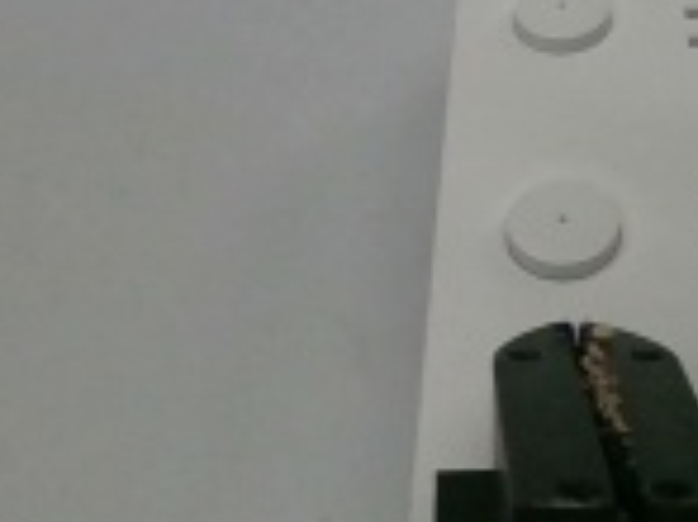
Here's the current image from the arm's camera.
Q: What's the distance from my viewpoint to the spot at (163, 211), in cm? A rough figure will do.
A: 19
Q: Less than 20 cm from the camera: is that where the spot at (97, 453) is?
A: yep
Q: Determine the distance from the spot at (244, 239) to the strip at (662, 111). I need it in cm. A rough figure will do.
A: 7
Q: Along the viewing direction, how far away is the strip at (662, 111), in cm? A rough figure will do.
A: 14
